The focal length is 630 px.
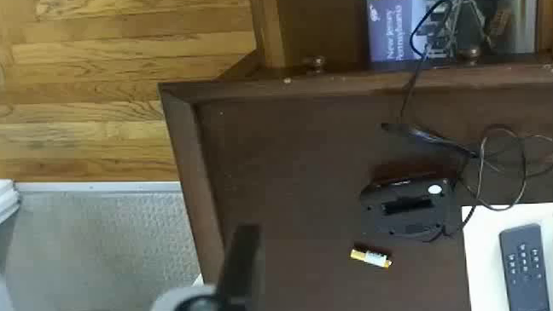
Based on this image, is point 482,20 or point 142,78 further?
point 142,78

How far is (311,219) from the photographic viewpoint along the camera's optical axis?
2.549 ft

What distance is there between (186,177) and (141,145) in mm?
953

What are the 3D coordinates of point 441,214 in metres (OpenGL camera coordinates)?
(0.181, -0.064, -0.674)

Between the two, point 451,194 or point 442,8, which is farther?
point 442,8

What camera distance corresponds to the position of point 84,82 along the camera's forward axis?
5.527ft

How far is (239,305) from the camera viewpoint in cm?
12.0

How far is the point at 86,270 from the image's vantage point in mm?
1946

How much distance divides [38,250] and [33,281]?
13.2 centimetres

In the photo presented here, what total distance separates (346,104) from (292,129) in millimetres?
73

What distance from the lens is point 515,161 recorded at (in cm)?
66.4

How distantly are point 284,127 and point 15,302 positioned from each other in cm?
170.0

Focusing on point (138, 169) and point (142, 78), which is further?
point (138, 169)

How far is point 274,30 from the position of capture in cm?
88.5

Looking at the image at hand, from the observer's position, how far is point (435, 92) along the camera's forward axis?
66.3cm

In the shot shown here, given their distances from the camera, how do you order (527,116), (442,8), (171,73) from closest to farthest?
(527,116), (442,8), (171,73)

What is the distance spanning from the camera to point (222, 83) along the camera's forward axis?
72.3 cm

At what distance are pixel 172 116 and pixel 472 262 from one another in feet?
1.300

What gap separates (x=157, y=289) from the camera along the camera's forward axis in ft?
6.164

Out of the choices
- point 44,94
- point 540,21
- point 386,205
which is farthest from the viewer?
point 44,94

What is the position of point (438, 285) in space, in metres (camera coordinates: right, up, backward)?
(0.199, -0.161, -0.757)

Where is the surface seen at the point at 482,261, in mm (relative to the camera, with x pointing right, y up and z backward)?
(241, -124, -717)

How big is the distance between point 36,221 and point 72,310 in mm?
324
